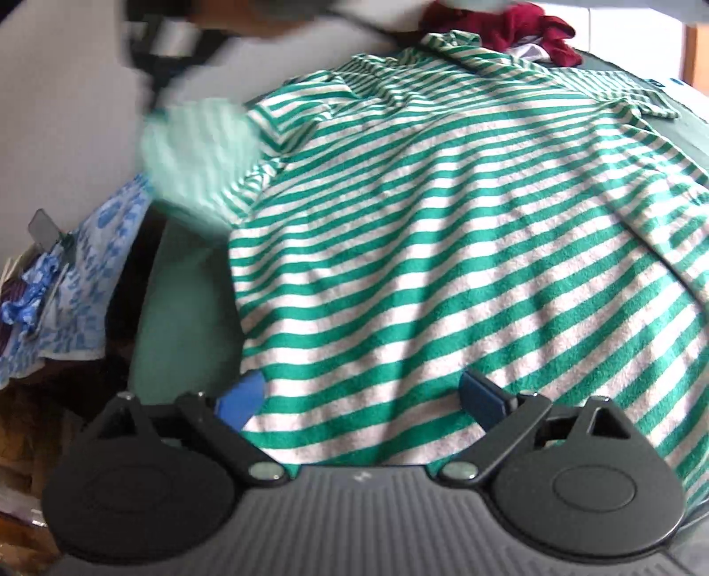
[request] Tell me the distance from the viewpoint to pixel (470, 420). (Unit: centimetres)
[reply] Approx. 13.8 centimetres.
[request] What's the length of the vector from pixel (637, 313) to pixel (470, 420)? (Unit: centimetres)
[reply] Approx. 11.4 centimetres.
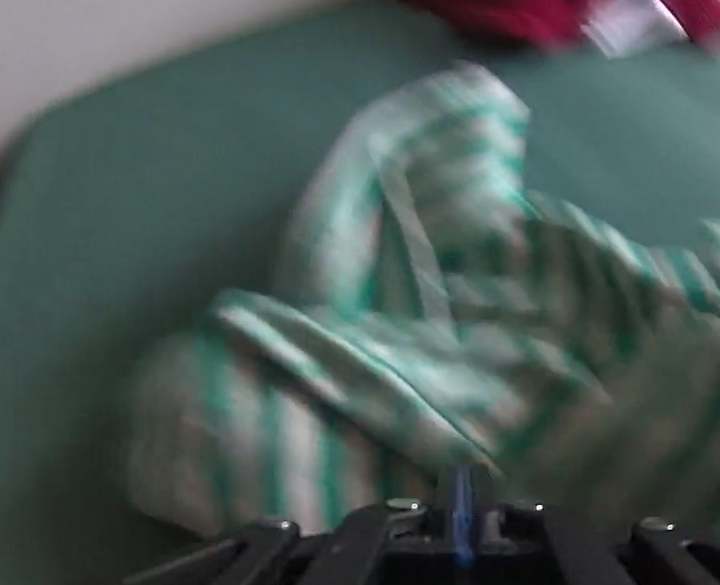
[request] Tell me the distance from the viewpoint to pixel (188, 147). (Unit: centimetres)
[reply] Approx. 43.7 centimetres.
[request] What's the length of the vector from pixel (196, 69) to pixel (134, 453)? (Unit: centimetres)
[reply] Approx. 42.8 centimetres.
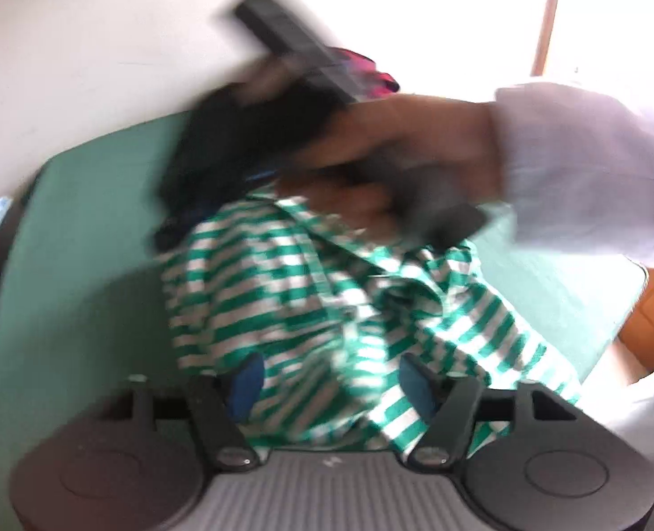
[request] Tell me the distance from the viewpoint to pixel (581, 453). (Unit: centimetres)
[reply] Approx. 4.7 centimetres.
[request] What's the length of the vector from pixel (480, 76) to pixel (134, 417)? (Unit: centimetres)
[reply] Approx. 127.6 centimetres.
